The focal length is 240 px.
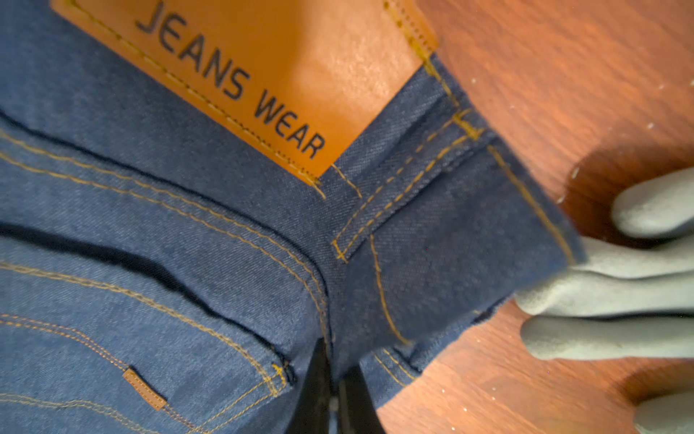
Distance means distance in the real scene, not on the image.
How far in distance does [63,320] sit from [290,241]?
11.8 cm

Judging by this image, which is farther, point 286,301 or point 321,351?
point 286,301

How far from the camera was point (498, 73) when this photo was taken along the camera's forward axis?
80mm

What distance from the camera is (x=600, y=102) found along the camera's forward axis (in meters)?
0.079

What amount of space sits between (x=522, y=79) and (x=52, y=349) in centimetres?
24.2

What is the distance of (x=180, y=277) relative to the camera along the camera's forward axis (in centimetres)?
10.9

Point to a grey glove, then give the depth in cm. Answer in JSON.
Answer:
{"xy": [619, 293], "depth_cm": 8.0}

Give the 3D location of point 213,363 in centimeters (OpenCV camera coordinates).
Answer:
(-6.2, 7.3, 12.6)

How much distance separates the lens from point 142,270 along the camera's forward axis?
0.107 meters

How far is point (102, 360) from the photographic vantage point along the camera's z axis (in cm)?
13.0

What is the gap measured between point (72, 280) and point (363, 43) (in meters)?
0.148

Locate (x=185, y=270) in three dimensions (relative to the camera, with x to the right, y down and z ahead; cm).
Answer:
(-6.5, 2.4, 10.7)

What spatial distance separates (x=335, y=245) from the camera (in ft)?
0.338

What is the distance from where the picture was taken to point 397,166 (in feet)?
0.276

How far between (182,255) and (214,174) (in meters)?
0.038

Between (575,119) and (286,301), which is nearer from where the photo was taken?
(575,119)

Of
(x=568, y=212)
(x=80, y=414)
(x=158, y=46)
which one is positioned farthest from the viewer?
(x=80, y=414)

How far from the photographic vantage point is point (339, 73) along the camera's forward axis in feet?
0.247

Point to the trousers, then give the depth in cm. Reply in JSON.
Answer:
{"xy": [188, 244], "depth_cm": 10.3}
